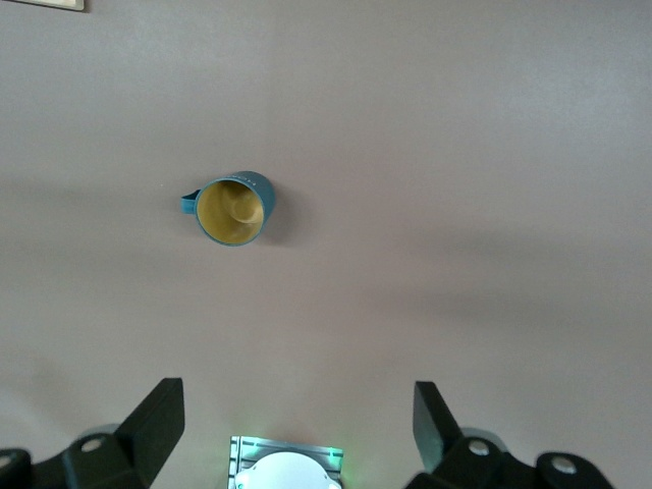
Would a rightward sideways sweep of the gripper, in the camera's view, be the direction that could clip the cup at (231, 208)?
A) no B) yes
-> A)
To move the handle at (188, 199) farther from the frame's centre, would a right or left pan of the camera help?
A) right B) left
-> A)
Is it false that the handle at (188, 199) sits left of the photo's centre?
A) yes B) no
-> B)
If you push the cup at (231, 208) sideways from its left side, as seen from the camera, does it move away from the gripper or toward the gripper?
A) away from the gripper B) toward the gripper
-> B)
